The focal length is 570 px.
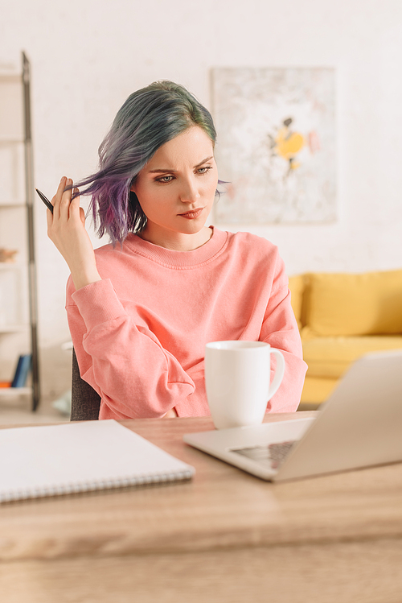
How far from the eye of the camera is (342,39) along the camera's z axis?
3762mm

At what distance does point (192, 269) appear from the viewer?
3.59ft

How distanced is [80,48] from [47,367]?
206 centimetres

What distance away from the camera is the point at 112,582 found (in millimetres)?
358

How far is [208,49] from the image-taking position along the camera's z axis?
12.1 feet

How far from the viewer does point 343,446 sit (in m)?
0.44

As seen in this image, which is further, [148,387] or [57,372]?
[57,372]

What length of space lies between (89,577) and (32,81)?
3.74 meters

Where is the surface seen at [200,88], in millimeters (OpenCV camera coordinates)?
(-3, -1395, 3715)

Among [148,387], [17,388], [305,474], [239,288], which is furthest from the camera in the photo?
[17,388]

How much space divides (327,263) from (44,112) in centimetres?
210

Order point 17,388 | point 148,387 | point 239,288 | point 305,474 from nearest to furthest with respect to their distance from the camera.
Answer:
point 305,474, point 148,387, point 239,288, point 17,388

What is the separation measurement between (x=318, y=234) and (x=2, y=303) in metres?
2.14

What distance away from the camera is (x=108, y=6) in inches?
142

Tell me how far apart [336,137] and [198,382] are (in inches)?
126

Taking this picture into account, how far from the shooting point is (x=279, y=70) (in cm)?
371

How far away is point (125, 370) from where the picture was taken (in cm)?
87

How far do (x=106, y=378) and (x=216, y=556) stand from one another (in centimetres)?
54

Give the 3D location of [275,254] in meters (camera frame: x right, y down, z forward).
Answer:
(0.15, -0.09, 1.13)

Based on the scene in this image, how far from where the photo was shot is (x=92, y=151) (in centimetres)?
372

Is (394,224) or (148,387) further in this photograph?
(394,224)

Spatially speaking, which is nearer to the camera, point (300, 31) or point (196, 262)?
point (196, 262)

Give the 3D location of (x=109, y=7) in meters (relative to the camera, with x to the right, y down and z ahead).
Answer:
(-0.58, -1.87, 3.61)
